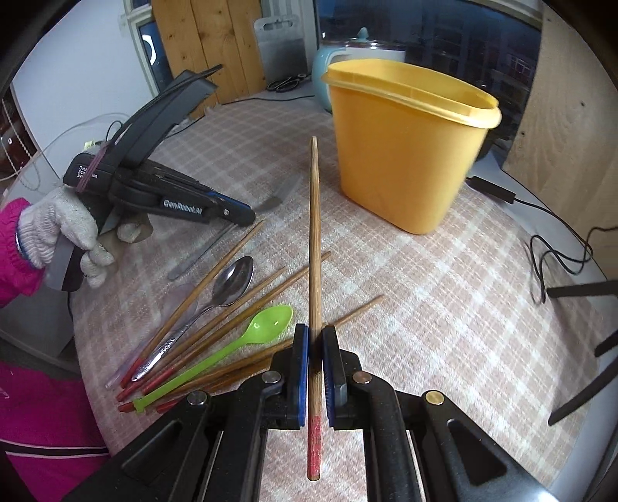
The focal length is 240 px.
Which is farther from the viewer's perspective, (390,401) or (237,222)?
(237,222)

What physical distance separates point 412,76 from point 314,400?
28.7 centimetres

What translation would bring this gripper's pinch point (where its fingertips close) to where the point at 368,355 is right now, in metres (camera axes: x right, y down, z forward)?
(0.043, 0.030, 0.040)

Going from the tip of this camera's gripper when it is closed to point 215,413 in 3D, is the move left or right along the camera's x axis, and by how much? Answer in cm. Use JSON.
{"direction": "left", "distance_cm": 3.3}

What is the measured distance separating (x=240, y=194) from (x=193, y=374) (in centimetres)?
21.2

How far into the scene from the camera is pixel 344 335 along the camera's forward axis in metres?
0.18

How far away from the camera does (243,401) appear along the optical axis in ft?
0.22

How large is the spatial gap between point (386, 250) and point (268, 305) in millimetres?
120

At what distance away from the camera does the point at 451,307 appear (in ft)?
0.59

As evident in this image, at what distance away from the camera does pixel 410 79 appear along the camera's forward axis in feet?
0.56

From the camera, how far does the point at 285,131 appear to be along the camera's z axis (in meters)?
0.36

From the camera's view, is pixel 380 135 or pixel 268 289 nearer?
pixel 380 135

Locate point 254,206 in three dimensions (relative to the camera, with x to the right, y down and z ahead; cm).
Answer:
(-6.6, -7.2, 26.2)

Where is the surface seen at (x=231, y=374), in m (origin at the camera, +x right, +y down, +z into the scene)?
(-0.062, 0.083, 0.167)

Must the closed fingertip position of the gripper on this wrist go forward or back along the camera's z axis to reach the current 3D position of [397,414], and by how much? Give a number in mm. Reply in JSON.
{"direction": "back", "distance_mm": 70}

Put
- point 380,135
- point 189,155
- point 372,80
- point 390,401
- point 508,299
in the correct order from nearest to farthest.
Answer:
point 390,401 → point 372,80 → point 380,135 → point 508,299 → point 189,155

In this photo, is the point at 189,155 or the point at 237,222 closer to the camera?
the point at 237,222

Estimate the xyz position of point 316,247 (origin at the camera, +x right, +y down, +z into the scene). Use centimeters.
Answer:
(0.3, -1.2, 13.8)

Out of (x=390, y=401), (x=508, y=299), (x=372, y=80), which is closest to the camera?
(x=390, y=401)

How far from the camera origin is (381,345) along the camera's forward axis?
0.17 m

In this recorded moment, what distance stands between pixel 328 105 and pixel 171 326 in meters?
0.43

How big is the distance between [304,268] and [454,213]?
0.608 ft

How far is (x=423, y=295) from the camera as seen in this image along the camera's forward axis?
0.624 ft

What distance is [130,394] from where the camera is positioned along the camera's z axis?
6.11 inches

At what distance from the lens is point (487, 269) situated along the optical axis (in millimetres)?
196

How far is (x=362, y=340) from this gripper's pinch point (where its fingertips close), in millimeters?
64

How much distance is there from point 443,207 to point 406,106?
10.5 cm
